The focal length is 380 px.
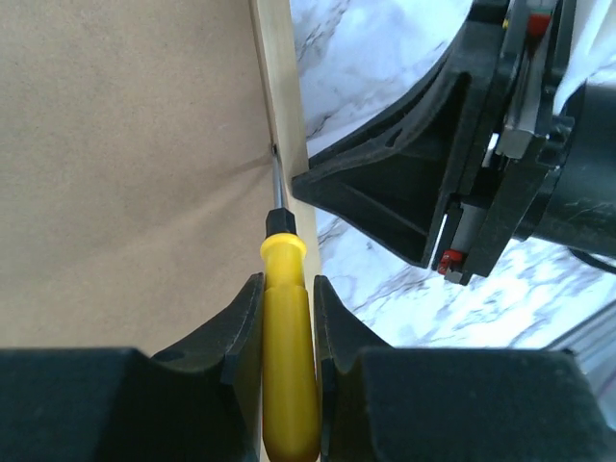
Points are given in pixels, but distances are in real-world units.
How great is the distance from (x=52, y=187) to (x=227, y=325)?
0.127m

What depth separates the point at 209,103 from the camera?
0.178m

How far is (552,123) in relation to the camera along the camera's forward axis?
0.306 ft

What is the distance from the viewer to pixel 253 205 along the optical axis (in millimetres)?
210

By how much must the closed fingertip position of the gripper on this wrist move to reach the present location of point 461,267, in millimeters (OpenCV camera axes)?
(69, -6, 6)

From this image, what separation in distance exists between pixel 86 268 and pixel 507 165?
18.9cm

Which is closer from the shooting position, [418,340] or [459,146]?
[459,146]

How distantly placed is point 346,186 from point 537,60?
0.301ft

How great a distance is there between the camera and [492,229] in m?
0.127

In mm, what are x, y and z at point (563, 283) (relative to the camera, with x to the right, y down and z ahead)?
(287, 54, 424)

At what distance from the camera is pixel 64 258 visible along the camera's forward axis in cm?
18.0

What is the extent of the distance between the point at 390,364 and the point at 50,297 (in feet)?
0.670

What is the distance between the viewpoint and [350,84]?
241 millimetres

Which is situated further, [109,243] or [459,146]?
[109,243]

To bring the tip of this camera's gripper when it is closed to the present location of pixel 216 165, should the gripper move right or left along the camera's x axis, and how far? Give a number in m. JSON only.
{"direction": "left", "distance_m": 0.042}

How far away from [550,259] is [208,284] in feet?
1.185

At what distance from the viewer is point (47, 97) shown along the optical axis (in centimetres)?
15.1

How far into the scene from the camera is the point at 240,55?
0.175 metres

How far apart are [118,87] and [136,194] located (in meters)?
0.049

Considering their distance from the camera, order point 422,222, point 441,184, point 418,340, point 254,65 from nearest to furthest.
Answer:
point 441,184
point 422,222
point 254,65
point 418,340

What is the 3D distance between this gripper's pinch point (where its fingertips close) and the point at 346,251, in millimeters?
144

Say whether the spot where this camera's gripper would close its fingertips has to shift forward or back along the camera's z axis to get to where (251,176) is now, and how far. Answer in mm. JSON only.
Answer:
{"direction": "forward", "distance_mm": 54}

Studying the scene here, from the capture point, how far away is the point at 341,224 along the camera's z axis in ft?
0.912

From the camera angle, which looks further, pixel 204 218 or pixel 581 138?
pixel 204 218

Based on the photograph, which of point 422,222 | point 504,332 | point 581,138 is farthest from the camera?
point 504,332

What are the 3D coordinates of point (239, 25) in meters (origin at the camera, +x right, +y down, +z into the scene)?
(-0.033, -0.096, 0.170)

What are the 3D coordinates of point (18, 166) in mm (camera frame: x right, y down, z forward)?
(-124, -29, 157)
